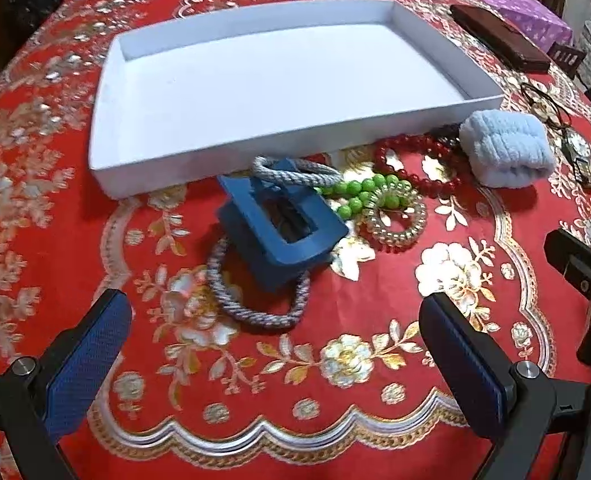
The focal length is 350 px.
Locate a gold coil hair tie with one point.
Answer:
(395,216)

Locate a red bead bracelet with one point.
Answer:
[420,166]

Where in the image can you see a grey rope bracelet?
[299,177]

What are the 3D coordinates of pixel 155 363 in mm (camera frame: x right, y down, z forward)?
(-73, 68, 167)

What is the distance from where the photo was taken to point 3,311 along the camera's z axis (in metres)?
0.169

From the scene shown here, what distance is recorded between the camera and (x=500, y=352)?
0.079 m

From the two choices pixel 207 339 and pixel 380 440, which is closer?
pixel 380 440

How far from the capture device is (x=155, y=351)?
17.0 cm

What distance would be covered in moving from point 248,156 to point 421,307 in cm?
15.2

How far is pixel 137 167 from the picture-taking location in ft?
0.644

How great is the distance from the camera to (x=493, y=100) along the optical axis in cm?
24.4

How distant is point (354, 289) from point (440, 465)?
114mm

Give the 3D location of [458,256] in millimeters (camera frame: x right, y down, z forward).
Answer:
(105, 12, 206)

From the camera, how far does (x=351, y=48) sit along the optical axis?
1.067 ft

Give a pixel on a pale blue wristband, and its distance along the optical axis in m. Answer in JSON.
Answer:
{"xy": [504, 152], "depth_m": 0.198}

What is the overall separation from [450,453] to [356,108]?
0.259 metres

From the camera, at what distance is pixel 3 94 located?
0.964ft

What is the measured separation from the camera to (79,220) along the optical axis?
0.209 metres

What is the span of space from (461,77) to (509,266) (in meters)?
0.204

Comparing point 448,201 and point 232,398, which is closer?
point 232,398

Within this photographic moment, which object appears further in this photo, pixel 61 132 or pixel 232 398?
pixel 61 132

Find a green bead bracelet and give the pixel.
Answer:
[350,194]

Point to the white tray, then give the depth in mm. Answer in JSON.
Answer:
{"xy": [145, 166], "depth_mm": 198}
